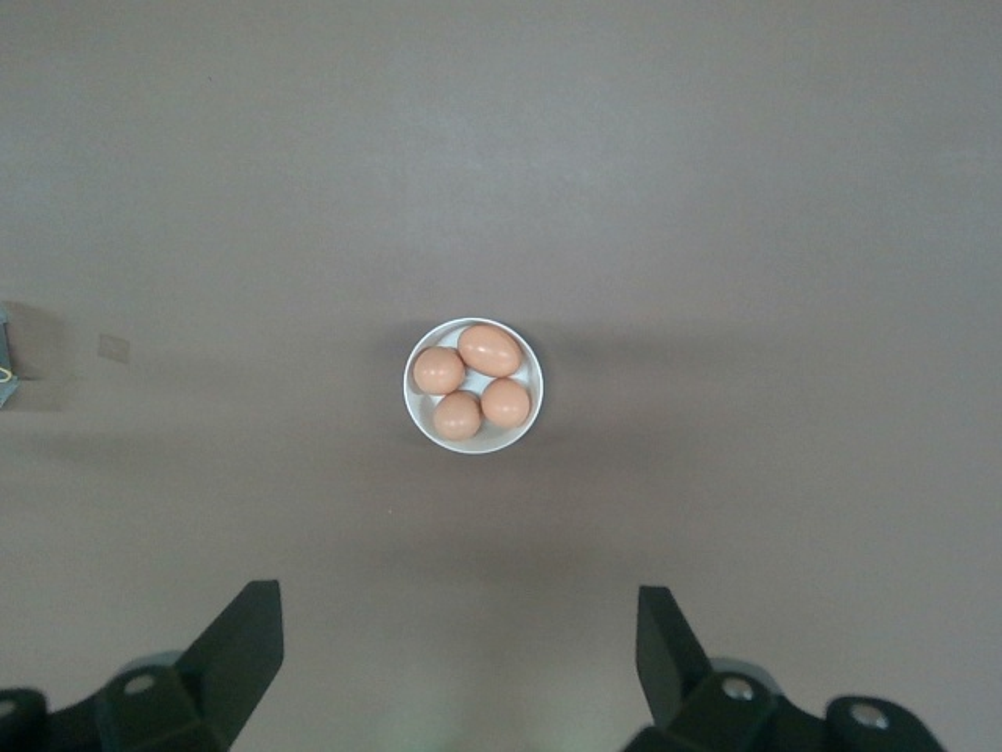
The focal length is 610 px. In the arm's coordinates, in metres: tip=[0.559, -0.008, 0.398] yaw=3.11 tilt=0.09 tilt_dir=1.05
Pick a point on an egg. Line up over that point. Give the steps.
Egg: at (489, 348)
Where the gripper would land: (506, 365)
Gap right in the picture ≈ -0.013 m
Gap up in the picture ≈ 0.016 m
Picture right, in the arm's axes = (cos(yaw), sin(yaw)) = (cos(3.11), sin(3.11)) = (-1.000, 0.032)
Picture up, in the arm's axes = (-sin(yaw), cos(yaw)) = (-0.032, -1.000)
Move = gap right × picture right + gap up × picture up = -0.013 × (-1.000, 0.032) + 0.016 × (-0.032, -1.000) = (0.012, -0.016) m
Target = tip + move = (0.559, -0.008) + (0.012, -0.016) = (0.571, -0.024) m
Distance to move = √(0.012² + (-0.016)²) = 0.02000 m
Lined up to begin with (within 0.02 m)? 0.02000 ≥ 0.02, so no
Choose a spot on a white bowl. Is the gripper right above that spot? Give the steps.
White bowl: at (492, 437)
Where the gripper would land: (506, 365)
Gap right in the picture ≈ -0.013 m
Gap up in the picture ≈ -0.065 m
Picture right, in the arm's axes = (cos(yaw), sin(yaw)) = (cos(3.11), sin(3.11)) = (-1.000, 0.032)
Picture up, in the arm's axes = (-sin(yaw), cos(yaw)) = (-0.032, -1.000)
Move = gap right × picture right + gap up × picture up = -0.013 × (-1.000, 0.032) + (-0.065) × (-0.032, -1.000) = (0.015, 0.065) m
Target = tip + move = (0.559, -0.008) + (0.015, 0.065) = (0.574, 0.057) m
Distance to move = √(0.015² + 0.065²) = 0.067 m
Lined up (within 0.02 m)? 0.067 ≥ 0.02, so no
